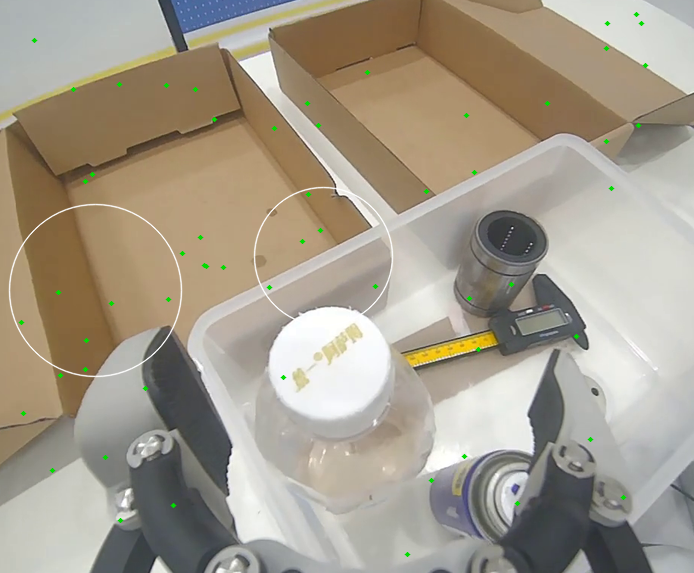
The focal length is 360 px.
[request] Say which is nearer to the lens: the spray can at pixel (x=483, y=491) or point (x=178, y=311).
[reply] spray can at pixel (x=483, y=491)
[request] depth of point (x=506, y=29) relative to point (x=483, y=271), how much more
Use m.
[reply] 0.173
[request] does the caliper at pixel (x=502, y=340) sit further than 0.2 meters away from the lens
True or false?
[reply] true
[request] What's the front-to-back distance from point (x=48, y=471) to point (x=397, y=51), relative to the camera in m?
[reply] 0.276
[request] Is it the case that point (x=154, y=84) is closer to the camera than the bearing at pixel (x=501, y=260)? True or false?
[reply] false
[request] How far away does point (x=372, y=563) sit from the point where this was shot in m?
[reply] 0.201
